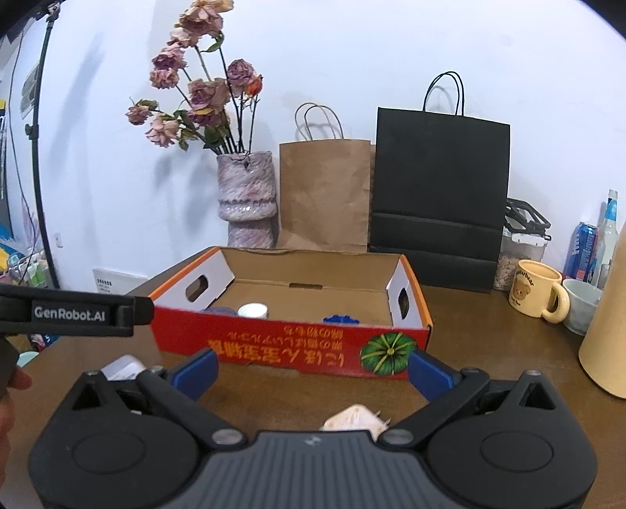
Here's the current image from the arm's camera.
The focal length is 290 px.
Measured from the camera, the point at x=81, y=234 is 1.010 m away.
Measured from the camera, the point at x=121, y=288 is 1.016 m away.
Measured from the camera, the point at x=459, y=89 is 0.461 m away.
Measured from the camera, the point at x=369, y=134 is 0.562 m away.
